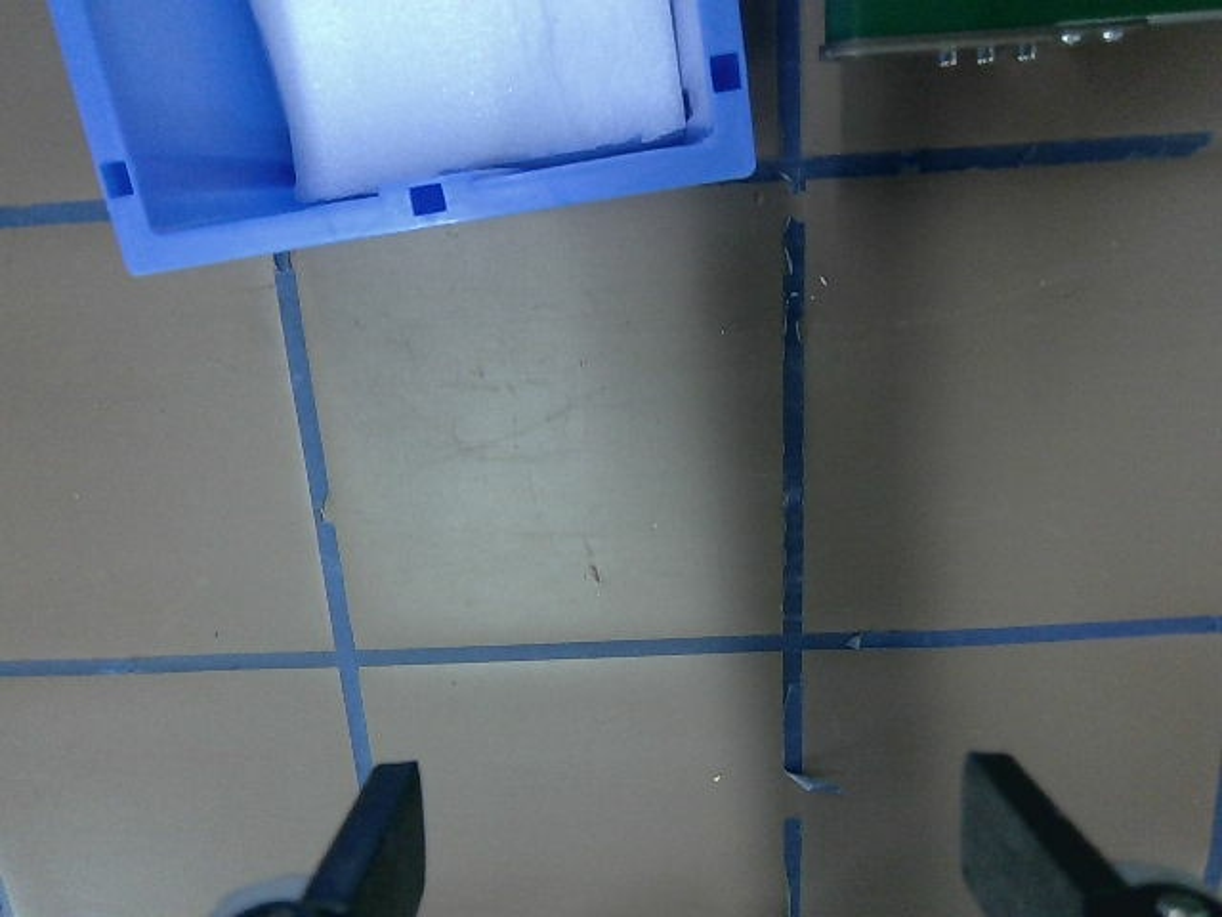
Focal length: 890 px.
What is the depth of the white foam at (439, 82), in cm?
35.4
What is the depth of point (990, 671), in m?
0.466
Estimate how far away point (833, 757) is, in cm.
48.5
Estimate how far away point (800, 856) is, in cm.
50.7
